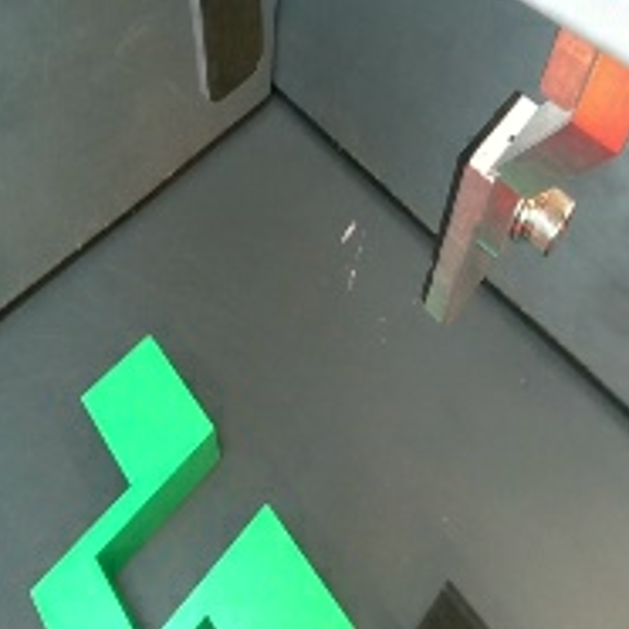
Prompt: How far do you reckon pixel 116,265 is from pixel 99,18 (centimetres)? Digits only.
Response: 12.7

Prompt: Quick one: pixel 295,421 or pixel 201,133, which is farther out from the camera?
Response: pixel 201,133

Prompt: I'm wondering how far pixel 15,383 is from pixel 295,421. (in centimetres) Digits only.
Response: 17.1

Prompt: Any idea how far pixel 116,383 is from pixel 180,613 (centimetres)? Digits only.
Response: 9.8

